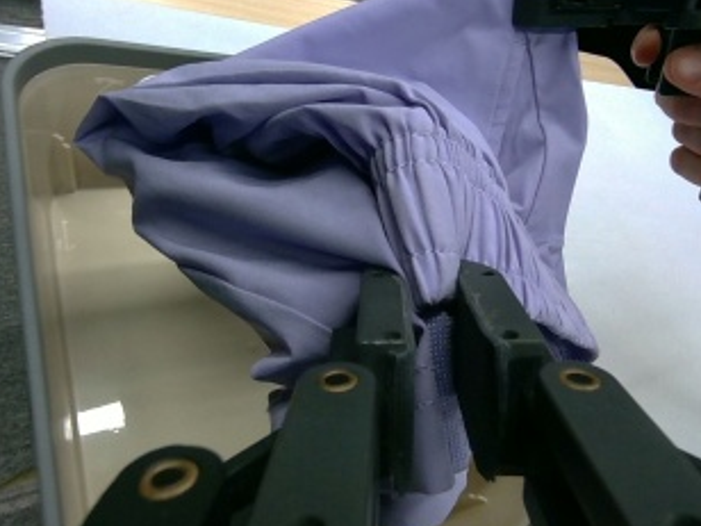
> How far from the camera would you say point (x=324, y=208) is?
About 11.7cm
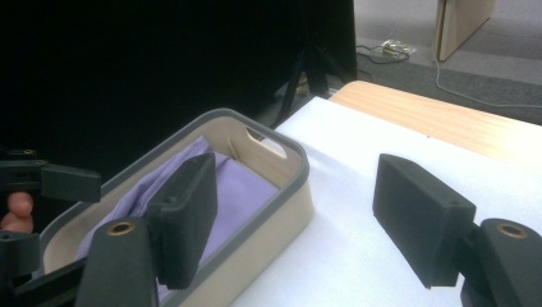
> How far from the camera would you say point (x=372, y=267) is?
About 26.6cm
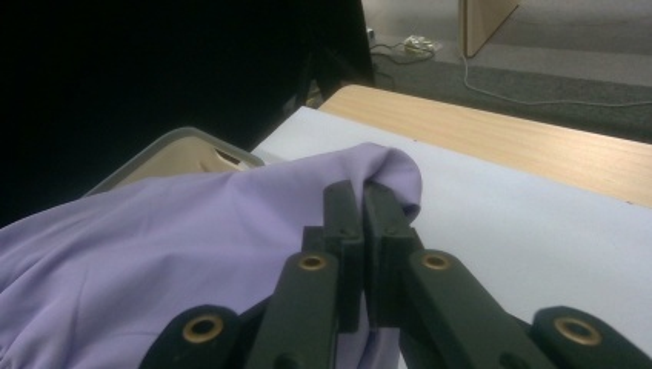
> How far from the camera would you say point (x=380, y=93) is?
About 52.0cm
